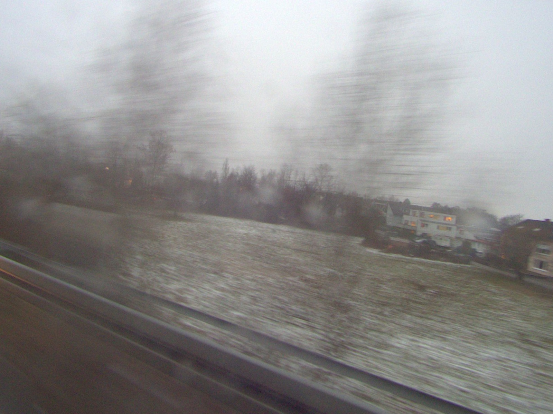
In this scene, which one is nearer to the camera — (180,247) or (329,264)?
(180,247)

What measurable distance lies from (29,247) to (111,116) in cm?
504

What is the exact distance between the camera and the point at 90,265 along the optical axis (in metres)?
11.6

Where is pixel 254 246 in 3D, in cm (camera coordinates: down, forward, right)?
(101, 897, -58)

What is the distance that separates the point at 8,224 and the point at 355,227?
12.3 meters

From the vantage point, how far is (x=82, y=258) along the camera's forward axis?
11.8m

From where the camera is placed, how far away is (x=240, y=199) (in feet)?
32.2

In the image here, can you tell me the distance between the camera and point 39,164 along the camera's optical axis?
10976mm

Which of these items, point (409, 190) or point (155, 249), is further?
point (155, 249)

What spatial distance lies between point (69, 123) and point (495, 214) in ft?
41.9

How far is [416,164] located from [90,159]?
8649mm

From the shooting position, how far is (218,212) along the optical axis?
32.8 feet

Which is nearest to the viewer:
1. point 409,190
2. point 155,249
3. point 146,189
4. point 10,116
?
point 146,189

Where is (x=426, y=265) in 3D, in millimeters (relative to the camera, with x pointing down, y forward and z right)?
(1425, 8605, 3776)

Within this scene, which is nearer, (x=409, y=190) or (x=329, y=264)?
(x=409, y=190)

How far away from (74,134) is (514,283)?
5939 cm

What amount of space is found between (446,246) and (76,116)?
40.1 ft

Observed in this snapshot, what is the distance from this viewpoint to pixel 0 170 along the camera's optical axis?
1175 cm

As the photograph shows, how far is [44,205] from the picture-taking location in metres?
10.0

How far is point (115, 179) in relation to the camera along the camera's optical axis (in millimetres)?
7932

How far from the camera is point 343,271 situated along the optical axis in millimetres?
9344

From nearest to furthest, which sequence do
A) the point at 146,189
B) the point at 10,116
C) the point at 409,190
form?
the point at 146,189 → the point at 409,190 → the point at 10,116

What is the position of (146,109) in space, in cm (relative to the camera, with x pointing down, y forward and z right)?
(-207, 757, -289)
